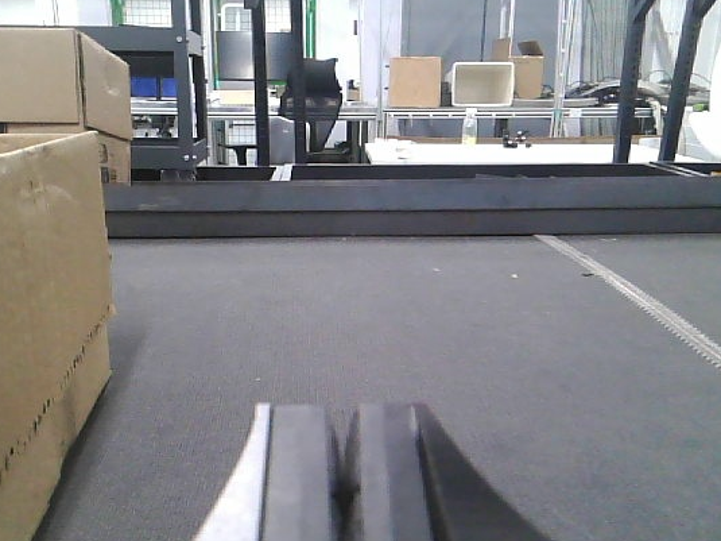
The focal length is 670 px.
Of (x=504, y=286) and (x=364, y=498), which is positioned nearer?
(x=364, y=498)

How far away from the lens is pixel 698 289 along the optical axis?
76.6 centimetres

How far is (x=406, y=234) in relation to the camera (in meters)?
1.016

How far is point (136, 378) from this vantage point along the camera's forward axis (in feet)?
1.808

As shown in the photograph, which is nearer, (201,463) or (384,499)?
(384,499)

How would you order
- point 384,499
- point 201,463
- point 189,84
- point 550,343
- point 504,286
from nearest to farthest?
point 384,499 → point 201,463 → point 550,343 → point 504,286 → point 189,84

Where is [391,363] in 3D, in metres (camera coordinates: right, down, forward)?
(0.027, 0.081, 0.579)

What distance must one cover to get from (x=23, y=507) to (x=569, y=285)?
61.7 cm

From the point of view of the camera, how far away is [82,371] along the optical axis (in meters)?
0.461

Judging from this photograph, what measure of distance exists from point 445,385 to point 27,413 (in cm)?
31.2

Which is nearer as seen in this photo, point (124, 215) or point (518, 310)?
point (518, 310)

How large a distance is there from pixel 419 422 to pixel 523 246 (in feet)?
2.818

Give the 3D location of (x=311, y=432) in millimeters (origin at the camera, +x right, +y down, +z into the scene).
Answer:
(-7, 24, 99)

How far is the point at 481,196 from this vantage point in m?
1.003

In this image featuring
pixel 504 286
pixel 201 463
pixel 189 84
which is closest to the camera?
pixel 201 463

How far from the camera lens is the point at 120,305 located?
72.1cm

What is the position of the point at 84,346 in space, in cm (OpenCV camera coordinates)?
(-19.4, 5.3, 46.4)

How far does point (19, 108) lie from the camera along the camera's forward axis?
945 millimetres

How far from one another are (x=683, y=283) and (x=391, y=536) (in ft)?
2.615

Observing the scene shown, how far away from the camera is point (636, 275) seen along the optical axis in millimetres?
815

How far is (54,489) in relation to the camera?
39.7cm

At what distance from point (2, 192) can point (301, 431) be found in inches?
10.91

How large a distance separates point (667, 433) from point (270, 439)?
45.0 cm
